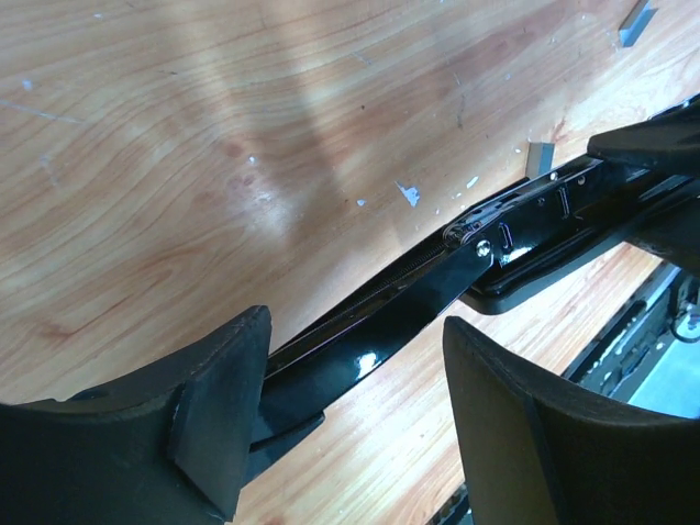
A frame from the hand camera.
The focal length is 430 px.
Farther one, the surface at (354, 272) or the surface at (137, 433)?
The surface at (354, 272).

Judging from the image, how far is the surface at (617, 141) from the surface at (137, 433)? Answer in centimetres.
17.9 centimeters.

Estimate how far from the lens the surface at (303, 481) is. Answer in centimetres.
21.0 centimeters.

